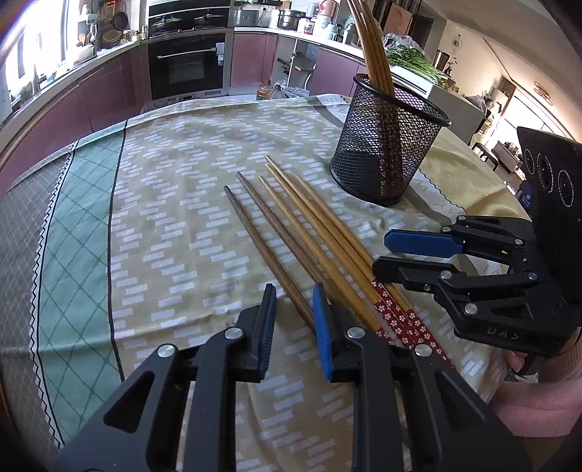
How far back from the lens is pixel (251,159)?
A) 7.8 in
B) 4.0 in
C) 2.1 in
A
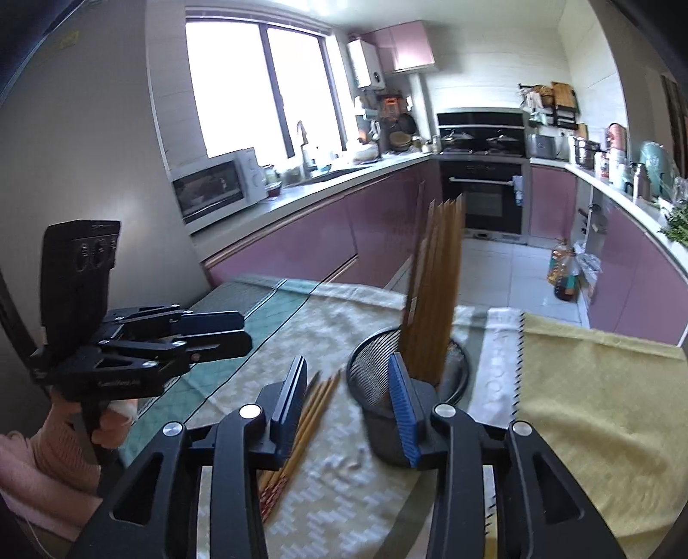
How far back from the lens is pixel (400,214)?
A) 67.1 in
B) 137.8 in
A
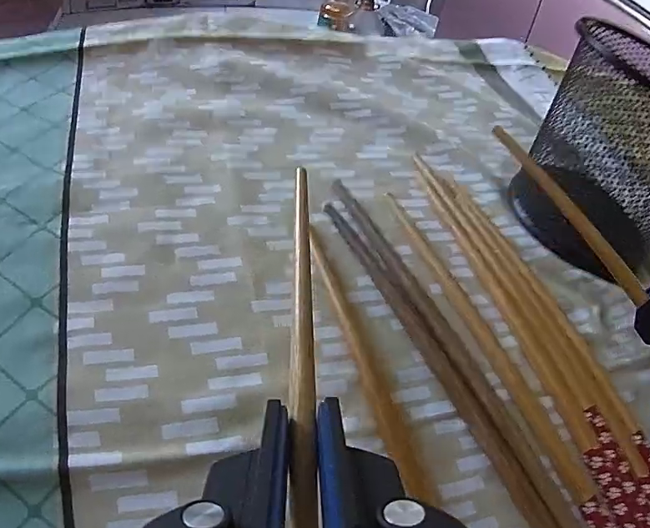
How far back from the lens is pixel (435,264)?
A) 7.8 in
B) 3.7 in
A
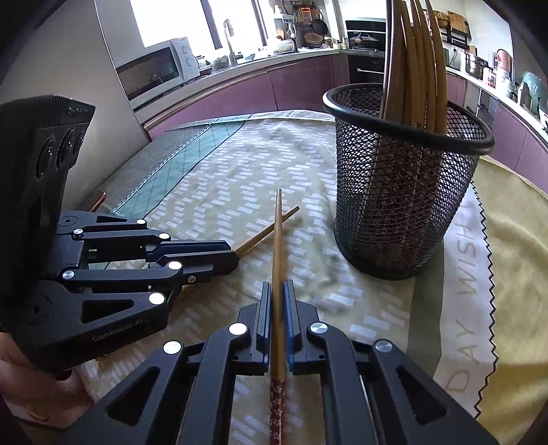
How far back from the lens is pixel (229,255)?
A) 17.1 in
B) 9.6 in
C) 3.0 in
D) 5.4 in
D
